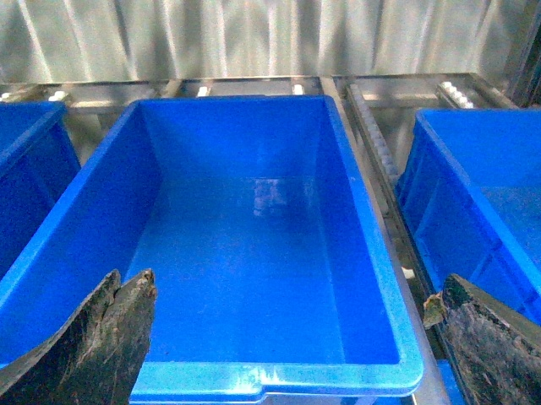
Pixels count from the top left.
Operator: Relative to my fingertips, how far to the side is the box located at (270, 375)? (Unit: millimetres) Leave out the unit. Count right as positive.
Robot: -8
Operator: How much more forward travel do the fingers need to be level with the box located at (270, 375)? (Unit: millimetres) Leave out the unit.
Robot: 63
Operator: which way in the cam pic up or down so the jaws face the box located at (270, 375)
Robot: down
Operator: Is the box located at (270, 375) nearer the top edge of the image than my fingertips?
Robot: no
